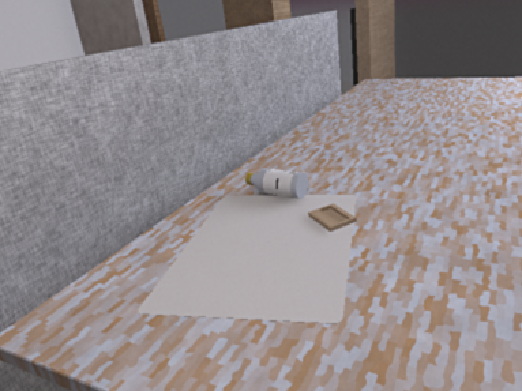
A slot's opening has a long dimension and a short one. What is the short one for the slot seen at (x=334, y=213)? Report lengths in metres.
0.029 m.
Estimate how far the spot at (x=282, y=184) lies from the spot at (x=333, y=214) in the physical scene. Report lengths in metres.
0.144 m.
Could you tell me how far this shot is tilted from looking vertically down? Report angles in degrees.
65 degrees.
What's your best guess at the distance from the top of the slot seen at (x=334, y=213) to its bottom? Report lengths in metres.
0.007 m.
